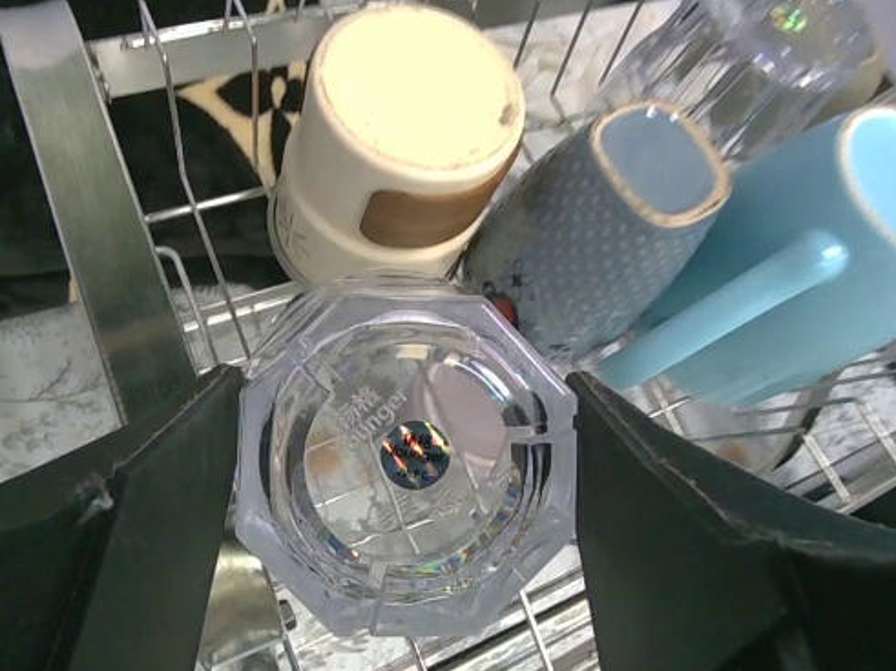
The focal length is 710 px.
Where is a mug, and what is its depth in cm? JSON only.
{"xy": [610, 214], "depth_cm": 20.6}
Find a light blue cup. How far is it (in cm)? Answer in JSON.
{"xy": [856, 227], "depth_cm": 20.4}
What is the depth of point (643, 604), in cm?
8.9
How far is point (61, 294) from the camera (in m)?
0.54
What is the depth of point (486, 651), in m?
0.55
